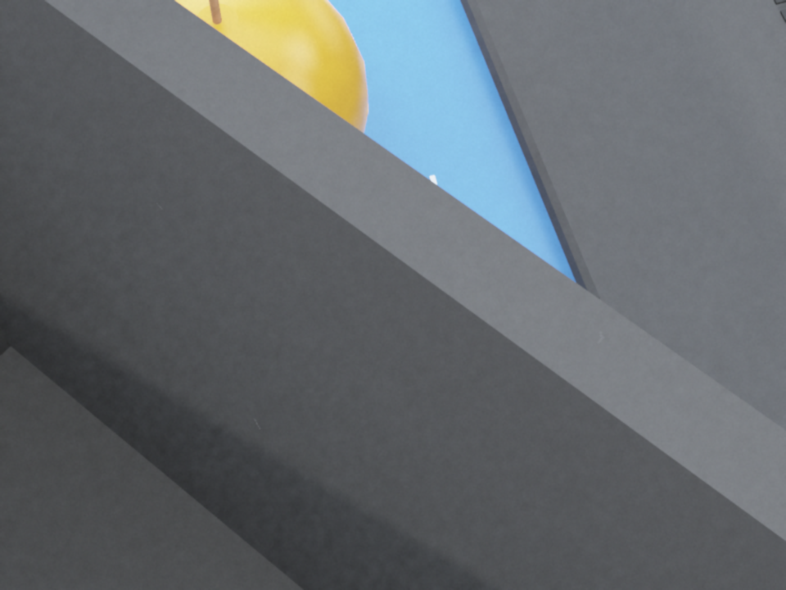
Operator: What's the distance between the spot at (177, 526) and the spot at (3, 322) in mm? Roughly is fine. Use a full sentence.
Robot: The distance separating the spot at (177, 526) and the spot at (3, 322) is roughly 73 mm.
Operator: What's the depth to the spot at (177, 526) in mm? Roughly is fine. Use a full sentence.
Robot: From the viewpoint of this photo, the spot at (177, 526) is 427 mm away.
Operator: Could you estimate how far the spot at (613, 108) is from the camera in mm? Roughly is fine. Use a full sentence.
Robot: The depth of the spot at (613, 108) is 477 mm.
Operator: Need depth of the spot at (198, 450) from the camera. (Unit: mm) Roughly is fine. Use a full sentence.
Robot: The distance between the lens and the spot at (198, 450) is 385 mm.
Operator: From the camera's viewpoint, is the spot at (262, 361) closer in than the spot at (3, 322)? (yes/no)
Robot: yes
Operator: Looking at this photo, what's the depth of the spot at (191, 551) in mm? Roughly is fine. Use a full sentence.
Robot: The estimated depth of the spot at (191, 551) from the camera is 424 mm.
